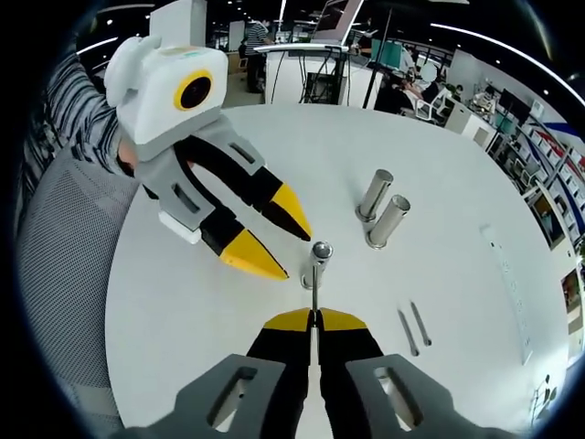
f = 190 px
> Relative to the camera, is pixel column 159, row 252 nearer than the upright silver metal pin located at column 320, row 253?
nope
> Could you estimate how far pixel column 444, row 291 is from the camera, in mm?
173 millimeters
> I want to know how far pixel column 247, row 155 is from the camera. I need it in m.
0.141 meters
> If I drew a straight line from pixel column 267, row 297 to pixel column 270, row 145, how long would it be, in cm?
24.0 centimeters
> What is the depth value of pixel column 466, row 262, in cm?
19.9 centimeters
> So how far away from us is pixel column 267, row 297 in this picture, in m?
0.160 meters
